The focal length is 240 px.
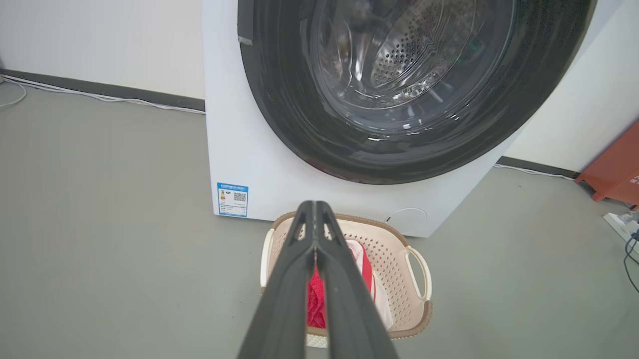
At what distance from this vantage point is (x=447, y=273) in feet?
2.23

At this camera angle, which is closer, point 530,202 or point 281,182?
point 281,182

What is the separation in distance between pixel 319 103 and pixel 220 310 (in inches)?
17.29

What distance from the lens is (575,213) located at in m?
1.11

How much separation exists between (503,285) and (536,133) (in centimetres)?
92.4

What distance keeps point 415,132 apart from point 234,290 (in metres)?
0.49

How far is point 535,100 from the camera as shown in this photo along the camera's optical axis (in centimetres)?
39.9

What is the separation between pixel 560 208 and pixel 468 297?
0.92 meters

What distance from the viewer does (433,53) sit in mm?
413

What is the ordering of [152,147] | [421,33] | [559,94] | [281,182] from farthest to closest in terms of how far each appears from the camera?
1. [559,94]
2. [152,147]
3. [281,182]
4. [421,33]

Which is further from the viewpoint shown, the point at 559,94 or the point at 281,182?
the point at 559,94

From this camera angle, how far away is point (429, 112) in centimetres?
45.9

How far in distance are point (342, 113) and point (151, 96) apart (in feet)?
3.19

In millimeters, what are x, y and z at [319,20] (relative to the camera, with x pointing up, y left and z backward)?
(245, -1, -352)

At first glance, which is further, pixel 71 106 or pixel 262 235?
pixel 71 106

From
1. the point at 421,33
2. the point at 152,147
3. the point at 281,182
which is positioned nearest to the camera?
the point at 421,33

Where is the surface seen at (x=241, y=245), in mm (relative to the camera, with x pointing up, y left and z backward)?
(-138, 188, -597)

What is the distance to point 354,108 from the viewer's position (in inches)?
17.79

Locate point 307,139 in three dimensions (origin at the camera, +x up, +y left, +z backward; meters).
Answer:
(0.089, 0.021, -0.446)

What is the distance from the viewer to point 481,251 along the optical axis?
77.6 centimetres

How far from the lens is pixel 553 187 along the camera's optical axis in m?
1.26

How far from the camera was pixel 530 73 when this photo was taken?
380mm

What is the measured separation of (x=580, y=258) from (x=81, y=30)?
204.1cm
